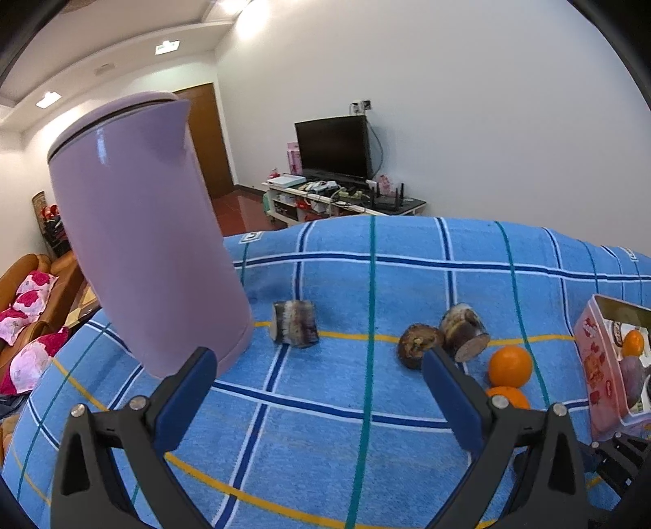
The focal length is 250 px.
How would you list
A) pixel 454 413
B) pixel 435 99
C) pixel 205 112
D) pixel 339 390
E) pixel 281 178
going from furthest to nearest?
pixel 205 112 > pixel 281 178 > pixel 435 99 > pixel 339 390 > pixel 454 413

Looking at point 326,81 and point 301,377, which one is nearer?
point 301,377

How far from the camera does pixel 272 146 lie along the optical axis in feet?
8.478

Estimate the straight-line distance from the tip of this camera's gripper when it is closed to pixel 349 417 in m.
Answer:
0.070

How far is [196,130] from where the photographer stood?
3.238 metres

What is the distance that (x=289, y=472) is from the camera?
124 mm

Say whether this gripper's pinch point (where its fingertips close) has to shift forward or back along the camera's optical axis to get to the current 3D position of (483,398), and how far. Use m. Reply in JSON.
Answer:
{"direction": "back", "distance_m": 0.065}

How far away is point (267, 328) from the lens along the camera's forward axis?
0.239 m

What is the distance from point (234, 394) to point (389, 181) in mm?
1578

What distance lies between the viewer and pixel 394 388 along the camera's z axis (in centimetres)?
17.0

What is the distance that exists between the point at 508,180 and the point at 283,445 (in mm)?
1382

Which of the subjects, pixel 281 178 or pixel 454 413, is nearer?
pixel 454 413

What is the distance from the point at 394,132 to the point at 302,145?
0.859 metres

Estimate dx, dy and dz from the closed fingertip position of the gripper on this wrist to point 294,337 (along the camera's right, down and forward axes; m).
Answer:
(-0.020, 0.015, 0.074)

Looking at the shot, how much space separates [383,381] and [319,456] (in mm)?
76

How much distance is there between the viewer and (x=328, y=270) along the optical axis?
25.1 cm

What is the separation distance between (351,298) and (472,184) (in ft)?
4.238

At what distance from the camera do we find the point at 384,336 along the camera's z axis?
0.698 feet

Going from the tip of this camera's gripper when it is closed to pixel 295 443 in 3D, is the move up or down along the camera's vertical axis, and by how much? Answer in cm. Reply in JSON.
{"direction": "down", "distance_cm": 7.7}

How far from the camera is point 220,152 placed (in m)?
3.643

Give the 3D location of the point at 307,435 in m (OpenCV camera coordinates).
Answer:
(-0.007, 0.108, 0.147)

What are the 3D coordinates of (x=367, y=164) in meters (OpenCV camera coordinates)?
(0.324, -0.748, 1.491)

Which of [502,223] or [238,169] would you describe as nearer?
[502,223]

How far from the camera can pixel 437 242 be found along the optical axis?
23.9 centimetres

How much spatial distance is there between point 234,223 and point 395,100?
219.9 centimetres

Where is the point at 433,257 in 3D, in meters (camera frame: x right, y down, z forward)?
(0.116, -0.021, 0.233)

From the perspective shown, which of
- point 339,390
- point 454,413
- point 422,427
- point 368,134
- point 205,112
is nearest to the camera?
point 454,413
